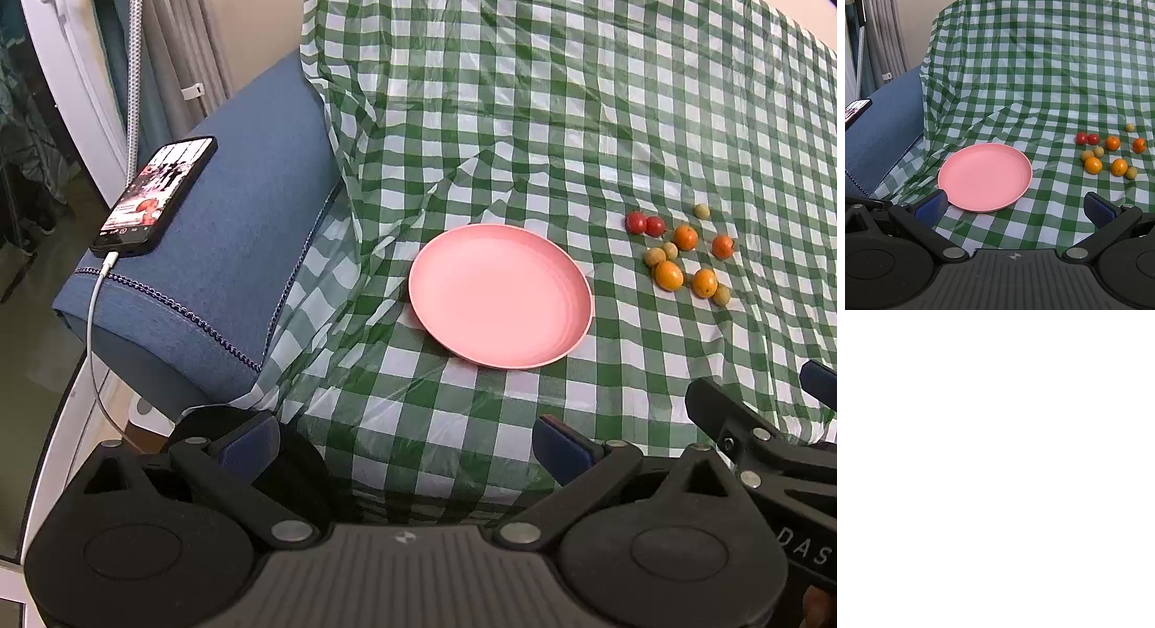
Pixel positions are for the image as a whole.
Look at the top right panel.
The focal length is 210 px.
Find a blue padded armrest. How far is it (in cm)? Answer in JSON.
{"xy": [870, 146], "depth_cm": 36.6}
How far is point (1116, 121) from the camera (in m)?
0.581
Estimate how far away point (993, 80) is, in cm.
69.8
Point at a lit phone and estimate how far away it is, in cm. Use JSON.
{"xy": [847, 119], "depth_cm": 35.0}
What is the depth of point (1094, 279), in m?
0.044
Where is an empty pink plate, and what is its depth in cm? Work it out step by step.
Position in the image: (986, 177)
Edge pixels: (937, 182), (1032, 173)
Apparent size = sqrt((1032 - 937)**2 + (182 - 173)**2) = 95 px
True size ~ 19.8 cm
Depth = focal length * true size / apparent size = 210 * 19.8 / 95 = 43.8 cm
